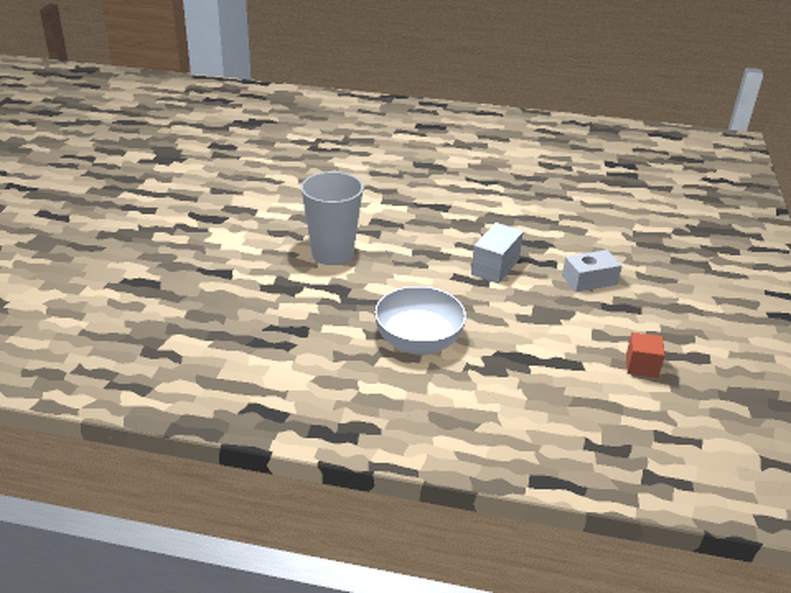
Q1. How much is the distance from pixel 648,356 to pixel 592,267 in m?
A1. 0.182 m

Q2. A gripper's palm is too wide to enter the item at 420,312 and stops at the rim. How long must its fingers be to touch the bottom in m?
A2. 0.029 m

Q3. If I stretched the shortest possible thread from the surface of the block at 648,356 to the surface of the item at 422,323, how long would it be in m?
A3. 0.197 m

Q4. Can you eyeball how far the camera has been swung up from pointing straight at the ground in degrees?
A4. 54°

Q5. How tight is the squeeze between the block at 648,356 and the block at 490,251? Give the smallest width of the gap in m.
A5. 0.200 m

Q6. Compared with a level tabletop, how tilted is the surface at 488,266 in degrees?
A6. 90°

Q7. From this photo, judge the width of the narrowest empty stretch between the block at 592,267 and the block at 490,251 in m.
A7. 0.065 m

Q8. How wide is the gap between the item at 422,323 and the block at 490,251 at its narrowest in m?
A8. 0.097 m

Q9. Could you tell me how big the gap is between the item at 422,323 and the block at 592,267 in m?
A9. 0.178 m

